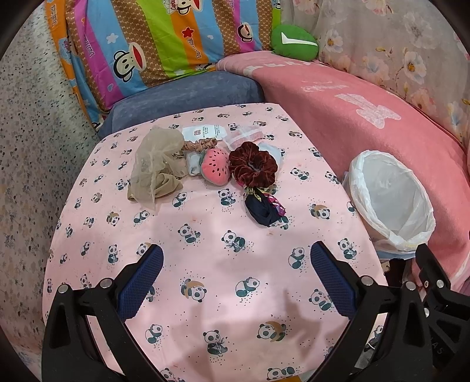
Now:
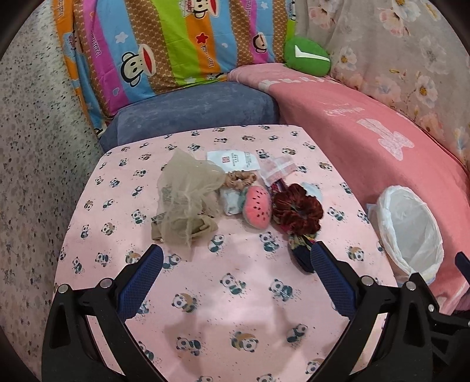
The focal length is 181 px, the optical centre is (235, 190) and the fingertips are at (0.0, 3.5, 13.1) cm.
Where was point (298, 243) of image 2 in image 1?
[248, 193]
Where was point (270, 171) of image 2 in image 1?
[234, 138]
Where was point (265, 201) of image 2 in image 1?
[221, 159]
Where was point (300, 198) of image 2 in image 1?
[252, 153]
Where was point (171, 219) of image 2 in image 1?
[140, 177]
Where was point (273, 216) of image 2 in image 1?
[231, 174]
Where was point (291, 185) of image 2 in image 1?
[244, 143]
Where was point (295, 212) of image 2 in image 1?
[246, 165]
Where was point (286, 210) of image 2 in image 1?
[238, 165]
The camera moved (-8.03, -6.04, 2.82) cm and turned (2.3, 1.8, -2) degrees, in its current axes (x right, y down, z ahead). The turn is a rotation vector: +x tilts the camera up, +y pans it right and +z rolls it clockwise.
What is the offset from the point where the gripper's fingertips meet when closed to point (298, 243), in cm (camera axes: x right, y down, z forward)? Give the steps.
Match in image 1: (248, 193)
Lens distortion: too large to triangulate
Estimated depth ≈ 24.0 cm
Right of the camera ≈ 9.0 cm
Down from the camera ≈ 7.5 cm
From the fingertips = (right, down, depth) - fingertips = (9.0, 7.5, 24.0) - (0.0, 3.5, 13.1) = (9.0, 4.0, 10.9) cm
Would closing now pinch that exact spot? no
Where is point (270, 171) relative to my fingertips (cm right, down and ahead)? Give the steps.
Match in image 1: (234, 138)
Lens distortion: small
Without the rotation = (234, 138) rotated by (-2.3, -1.8, 2) degrees = (230, 146)
Parallax in x = 230 - 270 = -40 px
Pixels from centre = 230 - 235 = -5 px
Depth = (focal length · move right - pixels from centre · move ahead) / parallax = (181 · (-8.03) - (-5) · 2.82) / (-40) = (-1453.43 - (-14.1)) / (-40) = -1439.33 / (-40) = 36.0 cm
Right of the camera = (x - centre x) · depth / focal length = (270 - 235) · 36.0 / 181 = 7.0 cm
Down from the camera = (y - centre y) · depth / focal length = (171 - 190) · 36.0 / 181 = -3.8 cm
From the fingertips = (right, down, depth) - fingertips = (7.0, -3.8, 36.0) - (0.0, 3.5, 13.1) = (7.0, -7.3, 22.9) cm
Would closing now pinch that exact spot? no
